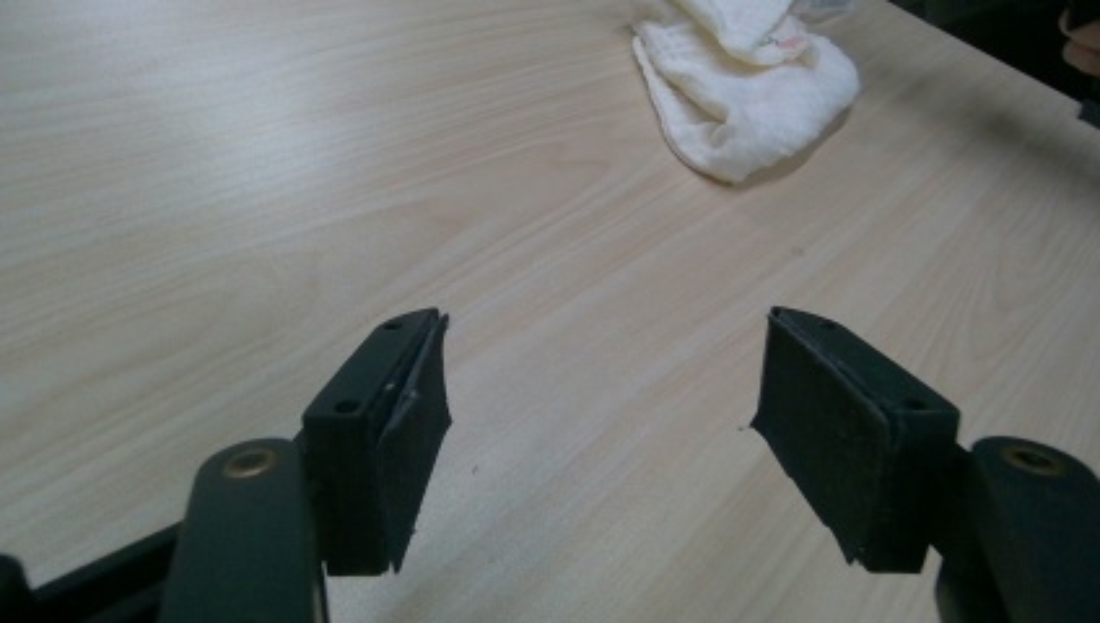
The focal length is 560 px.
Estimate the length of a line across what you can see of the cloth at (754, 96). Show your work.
Physical size ≈ 10.7 cm
Opposite edges: (650, 85), (844, 107)
Apparent size = √((844 − 650)² + (107 − 85)²) = 195 px
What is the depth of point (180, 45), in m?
0.244
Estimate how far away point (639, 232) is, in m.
0.233
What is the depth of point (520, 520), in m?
0.151
